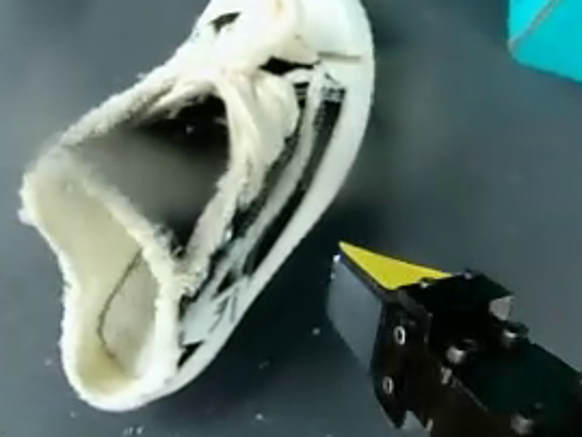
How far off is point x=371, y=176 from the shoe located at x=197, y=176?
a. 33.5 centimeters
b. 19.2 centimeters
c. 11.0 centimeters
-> c
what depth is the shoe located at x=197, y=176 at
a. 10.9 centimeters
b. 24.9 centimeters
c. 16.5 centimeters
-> c
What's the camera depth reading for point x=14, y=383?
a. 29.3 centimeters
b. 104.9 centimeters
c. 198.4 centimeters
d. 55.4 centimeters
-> a
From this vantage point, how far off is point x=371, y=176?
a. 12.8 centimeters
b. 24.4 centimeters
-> b
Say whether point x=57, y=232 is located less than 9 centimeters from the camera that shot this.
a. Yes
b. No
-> b
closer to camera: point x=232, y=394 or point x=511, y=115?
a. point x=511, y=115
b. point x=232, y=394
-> a
